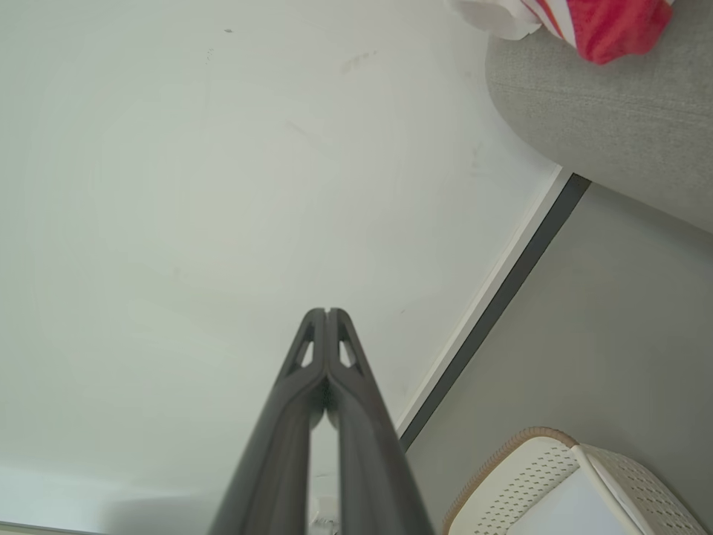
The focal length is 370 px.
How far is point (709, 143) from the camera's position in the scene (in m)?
0.190

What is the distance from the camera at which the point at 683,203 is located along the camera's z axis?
24.8 cm

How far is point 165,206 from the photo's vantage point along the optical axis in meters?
0.544

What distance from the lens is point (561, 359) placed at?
591 millimetres

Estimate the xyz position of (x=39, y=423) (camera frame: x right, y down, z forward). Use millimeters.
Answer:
(-690, 339, 701)

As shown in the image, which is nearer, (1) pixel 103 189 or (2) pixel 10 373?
(1) pixel 103 189

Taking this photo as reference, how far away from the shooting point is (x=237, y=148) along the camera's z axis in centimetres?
52.4

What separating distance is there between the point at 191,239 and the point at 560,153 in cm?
51.0

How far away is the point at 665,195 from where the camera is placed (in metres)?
0.256

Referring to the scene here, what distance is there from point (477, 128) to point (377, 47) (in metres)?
0.187

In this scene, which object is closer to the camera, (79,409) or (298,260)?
(298,260)

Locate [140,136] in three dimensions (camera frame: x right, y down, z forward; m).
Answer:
(-0.302, -0.183, 0.495)

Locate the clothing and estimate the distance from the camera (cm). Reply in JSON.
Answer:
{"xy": [600, 18], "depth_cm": 19.4}

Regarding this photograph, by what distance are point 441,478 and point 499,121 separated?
70.9 centimetres

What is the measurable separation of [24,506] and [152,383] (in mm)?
620

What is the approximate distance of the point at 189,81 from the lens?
18.75 inches

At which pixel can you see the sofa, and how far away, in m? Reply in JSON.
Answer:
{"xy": [659, 126], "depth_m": 0.215}

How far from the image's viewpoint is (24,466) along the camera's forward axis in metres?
0.750

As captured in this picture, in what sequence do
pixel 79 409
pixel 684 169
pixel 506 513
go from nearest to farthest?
pixel 684 169, pixel 506 513, pixel 79 409
